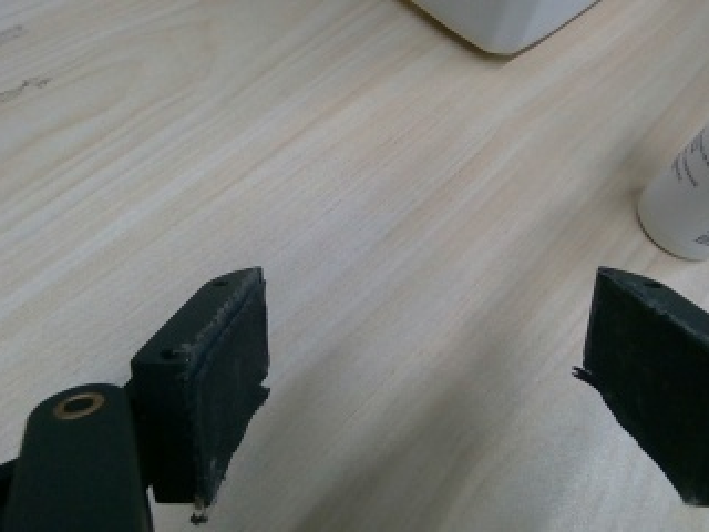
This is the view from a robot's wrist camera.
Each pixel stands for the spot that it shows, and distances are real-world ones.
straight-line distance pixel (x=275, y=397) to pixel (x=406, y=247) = 0.056 m
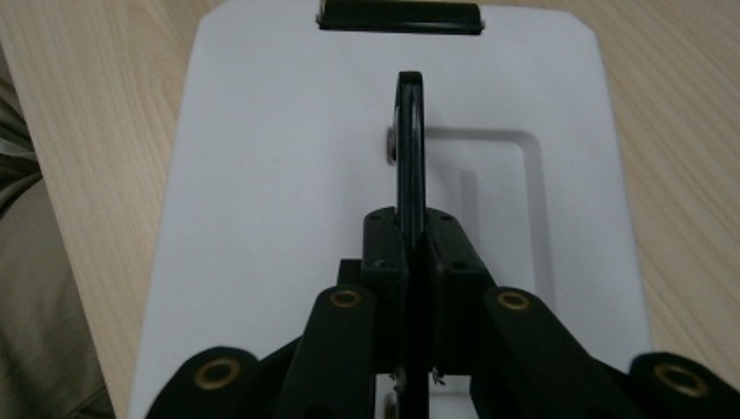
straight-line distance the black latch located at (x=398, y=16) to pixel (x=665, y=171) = 0.145 m
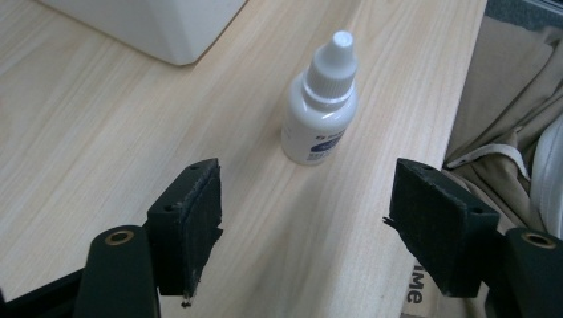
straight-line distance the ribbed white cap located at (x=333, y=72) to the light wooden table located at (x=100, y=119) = 0.140 m
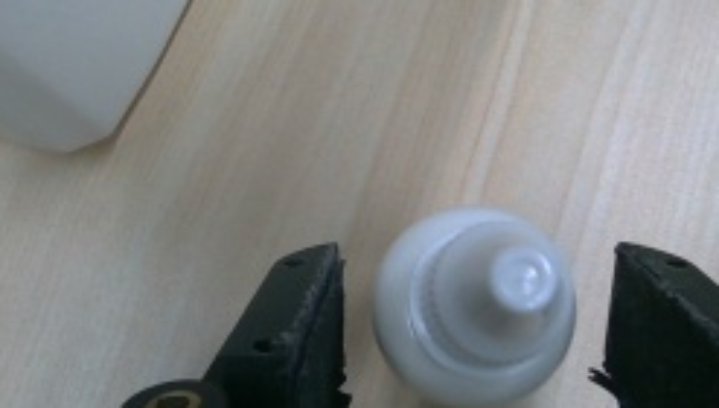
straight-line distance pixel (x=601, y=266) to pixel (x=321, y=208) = 0.065 m
